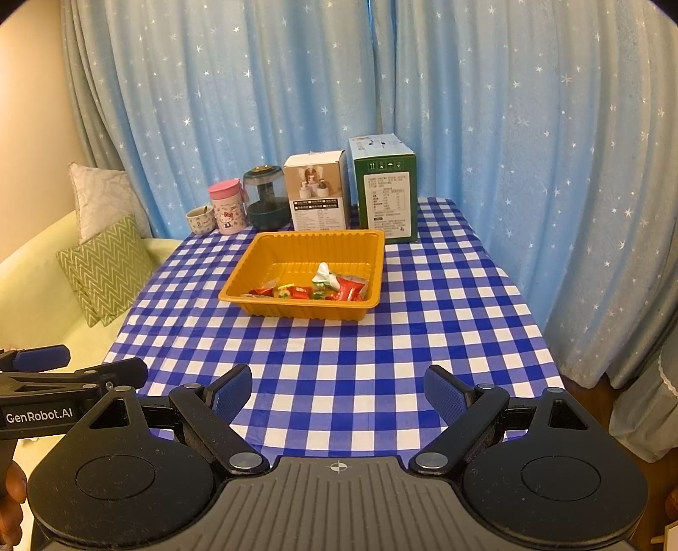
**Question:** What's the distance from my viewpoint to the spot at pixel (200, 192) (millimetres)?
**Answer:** roughly 1174 mm

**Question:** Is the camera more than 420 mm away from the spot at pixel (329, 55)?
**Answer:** yes

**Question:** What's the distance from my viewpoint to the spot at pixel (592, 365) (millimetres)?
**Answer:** roughly 976 mm

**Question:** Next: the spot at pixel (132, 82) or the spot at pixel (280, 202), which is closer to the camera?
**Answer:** the spot at pixel (280, 202)

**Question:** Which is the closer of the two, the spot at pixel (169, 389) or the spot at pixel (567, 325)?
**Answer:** the spot at pixel (169, 389)

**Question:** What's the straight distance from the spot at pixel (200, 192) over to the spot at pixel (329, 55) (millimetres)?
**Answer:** roughly 772 mm

